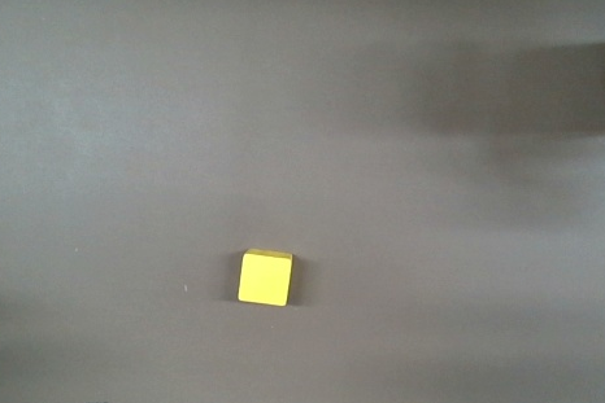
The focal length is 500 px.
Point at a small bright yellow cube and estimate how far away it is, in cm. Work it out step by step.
Pixel: (268, 268)
Opposite edges: (262, 304), (268, 251)
Apparent size = √((268 − 262)² + (304 − 251)²) = 53 px
True size ≈ 5.5 cm
Distance = focal length × true size ÷ apparent size = 500 × 5.5 ÷ 53 = 51.9 cm
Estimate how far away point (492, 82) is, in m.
0.541
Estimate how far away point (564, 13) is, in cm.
53.3
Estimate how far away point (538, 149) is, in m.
0.546
